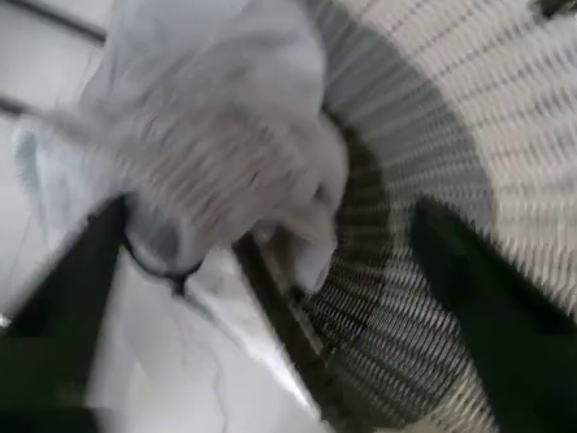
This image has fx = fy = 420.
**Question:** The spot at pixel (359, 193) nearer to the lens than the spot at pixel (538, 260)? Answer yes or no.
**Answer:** No.

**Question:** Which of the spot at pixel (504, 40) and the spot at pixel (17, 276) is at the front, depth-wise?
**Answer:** The spot at pixel (504, 40).

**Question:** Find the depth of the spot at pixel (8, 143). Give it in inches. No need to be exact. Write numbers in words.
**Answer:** Twenty inches.

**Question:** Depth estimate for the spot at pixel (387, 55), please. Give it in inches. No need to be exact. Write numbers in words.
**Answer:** Seventeen inches.

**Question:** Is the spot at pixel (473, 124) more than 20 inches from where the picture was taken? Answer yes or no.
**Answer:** No.

